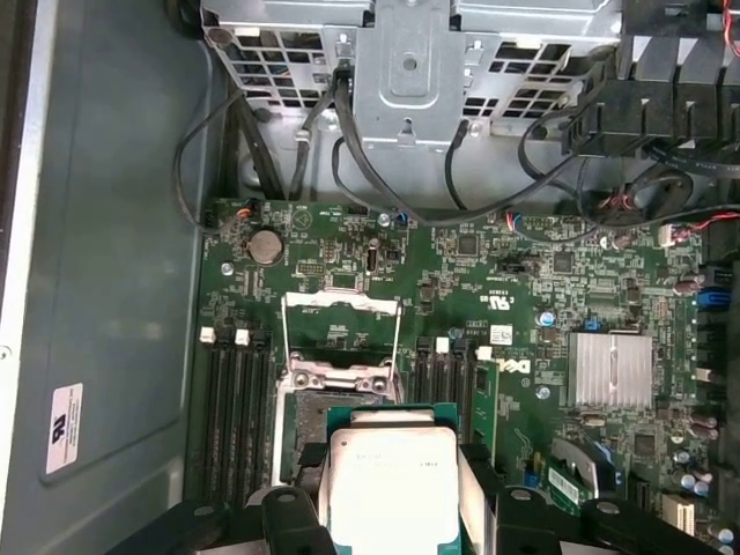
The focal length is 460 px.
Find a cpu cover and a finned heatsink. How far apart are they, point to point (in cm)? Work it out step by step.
Cpu cover: pixel (343, 302), depth ≈ 27.9 cm
Finned heatsink: pixel (609, 367), depth ≈ 26.2 cm
Gap in the image plane ≈ 15.8 cm
Depth gap = 27.9 − 26.2 = 1.7 cm
Total distance = √(gap in the image plane² + depth gap²) = √(15.8² + 1.7²) = 15.9 cm
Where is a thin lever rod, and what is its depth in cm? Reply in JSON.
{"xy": [396, 342], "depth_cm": 27.3}
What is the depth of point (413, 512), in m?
0.154
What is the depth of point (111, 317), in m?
0.195
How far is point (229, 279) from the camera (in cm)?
28.2
